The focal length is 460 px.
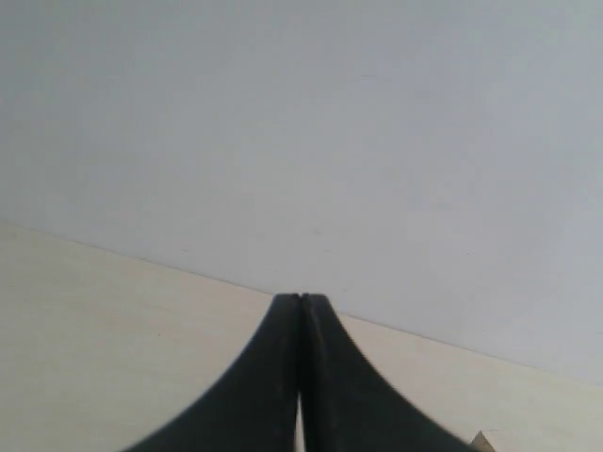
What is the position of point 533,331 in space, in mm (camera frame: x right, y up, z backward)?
(396, -214, -792)

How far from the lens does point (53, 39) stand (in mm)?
541

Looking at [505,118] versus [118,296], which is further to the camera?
[505,118]

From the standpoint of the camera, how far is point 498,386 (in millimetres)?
710

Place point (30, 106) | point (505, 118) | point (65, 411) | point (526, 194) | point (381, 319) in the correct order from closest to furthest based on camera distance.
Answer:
point (65, 411) < point (30, 106) < point (505, 118) < point (526, 194) < point (381, 319)

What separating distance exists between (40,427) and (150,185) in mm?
316

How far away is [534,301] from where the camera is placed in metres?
0.765

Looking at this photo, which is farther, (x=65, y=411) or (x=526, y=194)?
(x=526, y=194)

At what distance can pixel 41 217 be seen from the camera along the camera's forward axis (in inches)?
25.14

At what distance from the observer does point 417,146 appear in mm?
637

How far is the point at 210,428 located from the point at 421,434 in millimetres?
28

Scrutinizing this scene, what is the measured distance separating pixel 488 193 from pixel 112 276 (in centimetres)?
53.6

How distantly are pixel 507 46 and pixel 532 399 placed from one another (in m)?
0.518

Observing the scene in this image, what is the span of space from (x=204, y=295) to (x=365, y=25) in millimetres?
413

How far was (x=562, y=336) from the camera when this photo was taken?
800 millimetres

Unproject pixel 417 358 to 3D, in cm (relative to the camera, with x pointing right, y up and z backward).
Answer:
(17.7, -22.9, -69.7)

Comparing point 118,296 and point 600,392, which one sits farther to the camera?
point 600,392

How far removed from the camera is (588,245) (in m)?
0.726

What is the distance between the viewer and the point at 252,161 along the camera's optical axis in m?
0.628

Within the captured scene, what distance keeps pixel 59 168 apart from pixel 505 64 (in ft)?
1.939

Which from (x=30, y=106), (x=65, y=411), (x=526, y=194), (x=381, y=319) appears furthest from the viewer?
(x=381, y=319)

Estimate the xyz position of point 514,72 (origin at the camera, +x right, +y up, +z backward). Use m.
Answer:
(0.278, 0.171, -0.604)

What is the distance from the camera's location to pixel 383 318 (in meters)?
0.757
